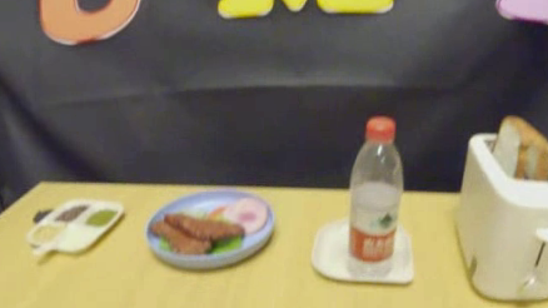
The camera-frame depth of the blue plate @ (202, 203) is 69 centimeters.
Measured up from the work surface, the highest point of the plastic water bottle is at 23 centimeters.
